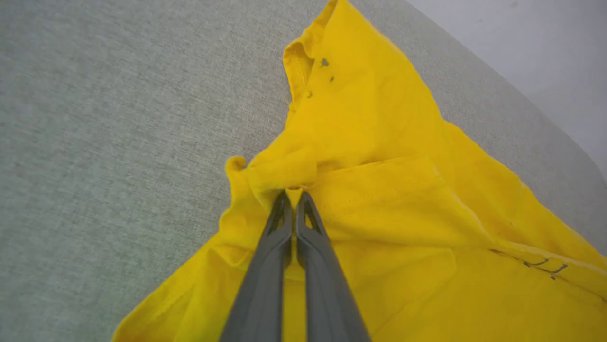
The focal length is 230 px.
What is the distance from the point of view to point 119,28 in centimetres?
11.8

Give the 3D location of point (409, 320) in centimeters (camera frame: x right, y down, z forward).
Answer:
(5.6, 8.3, 12.1)

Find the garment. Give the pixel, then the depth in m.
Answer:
[403,190], 0.111 m

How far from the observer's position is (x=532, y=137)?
272 millimetres

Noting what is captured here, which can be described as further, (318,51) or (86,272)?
(318,51)

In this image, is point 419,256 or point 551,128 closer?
point 419,256

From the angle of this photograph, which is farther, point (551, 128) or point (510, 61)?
point (510, 61)

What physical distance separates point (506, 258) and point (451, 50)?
22.8cm

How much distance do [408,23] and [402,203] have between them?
0.736ft

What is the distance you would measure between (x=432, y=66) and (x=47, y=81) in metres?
0.277

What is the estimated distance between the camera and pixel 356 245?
4.54 inches

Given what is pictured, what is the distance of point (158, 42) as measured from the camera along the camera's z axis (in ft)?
0.403

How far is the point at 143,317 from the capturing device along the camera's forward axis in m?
0.087

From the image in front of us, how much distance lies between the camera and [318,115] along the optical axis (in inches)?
4.68

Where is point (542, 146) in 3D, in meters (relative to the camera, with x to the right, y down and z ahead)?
(0.296, -0.022, 0.278)

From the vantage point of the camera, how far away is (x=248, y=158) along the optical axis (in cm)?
12.0

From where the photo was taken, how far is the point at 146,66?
0.381ft

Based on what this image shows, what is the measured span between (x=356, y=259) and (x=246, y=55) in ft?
0.425
